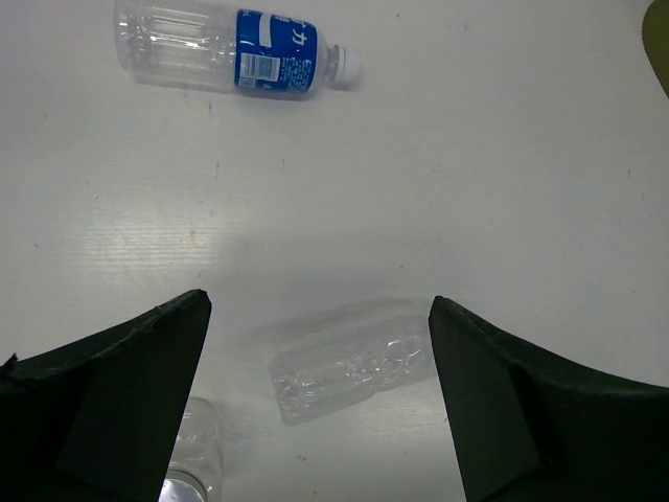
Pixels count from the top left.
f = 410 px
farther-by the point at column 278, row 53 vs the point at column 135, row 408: 24.9cm
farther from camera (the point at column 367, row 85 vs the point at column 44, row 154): The point at column 367, row 85
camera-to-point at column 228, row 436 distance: 39.6cm
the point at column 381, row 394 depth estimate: 43.3cm
